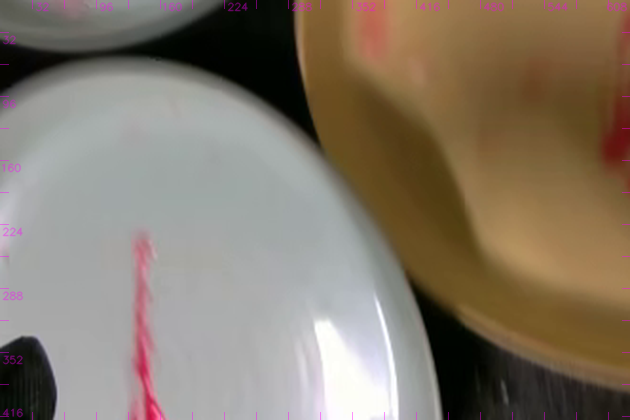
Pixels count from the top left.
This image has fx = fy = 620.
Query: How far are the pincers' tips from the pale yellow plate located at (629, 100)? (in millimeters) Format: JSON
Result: {"result_mm": 109}
